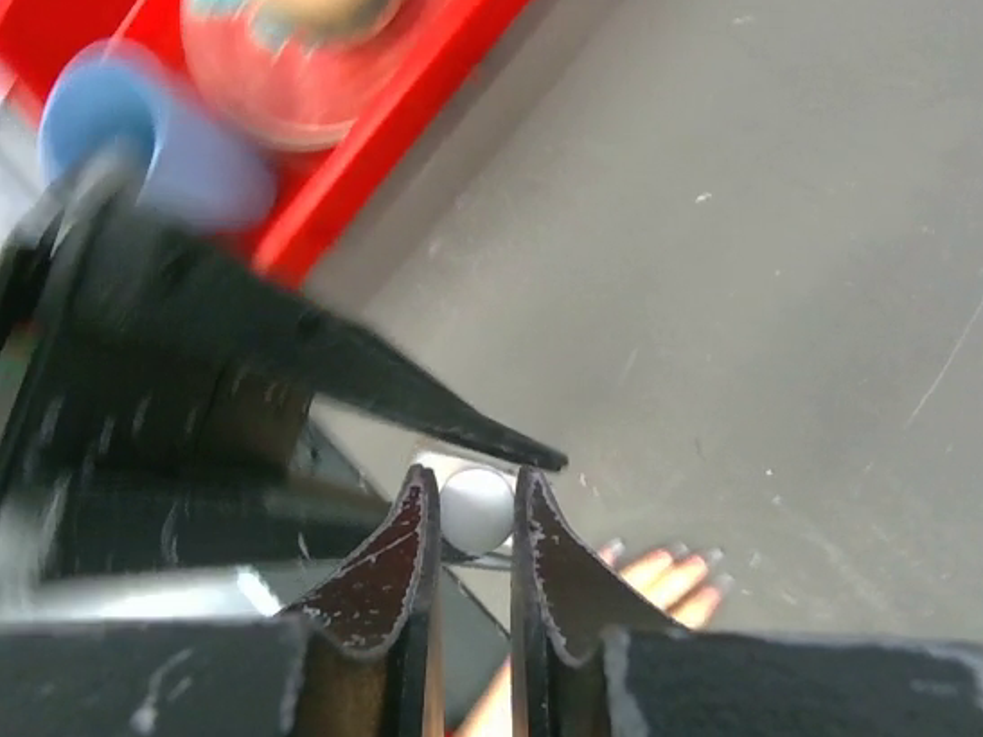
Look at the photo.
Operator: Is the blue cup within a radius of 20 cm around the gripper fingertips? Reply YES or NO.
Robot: NO.
